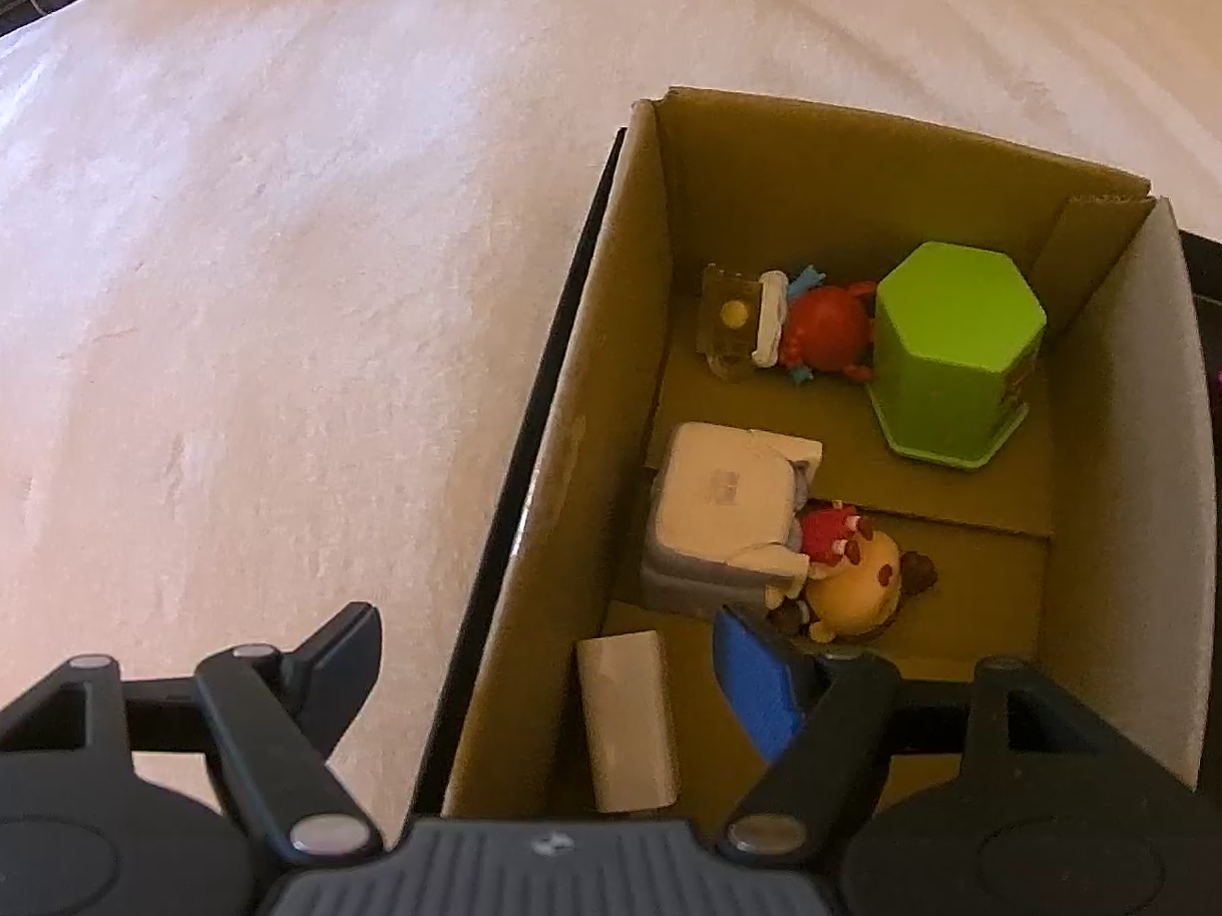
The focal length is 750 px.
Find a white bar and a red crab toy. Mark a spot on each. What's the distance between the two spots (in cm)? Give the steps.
White bar: pixel (626, 719), depth ≈ 17.8 cm
Red crab toy: pixel (824, 328), depth ≈ 22.3 cm
Offset in the image plane ≈ 12.5 cm
Depth offset = 22.3 - 17.8 = 4.5 cm
Total distance = √(offset in the image plane² + depth offset²) = √(12.5² + 4.5²) = 13.3 cm
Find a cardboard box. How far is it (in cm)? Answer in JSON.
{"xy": [1160, 473], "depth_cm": 14.0}
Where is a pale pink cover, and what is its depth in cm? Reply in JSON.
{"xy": [208, 253], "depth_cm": 35.1}
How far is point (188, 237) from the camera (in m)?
0.362
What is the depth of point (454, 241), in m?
0.313
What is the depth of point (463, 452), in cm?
26.6
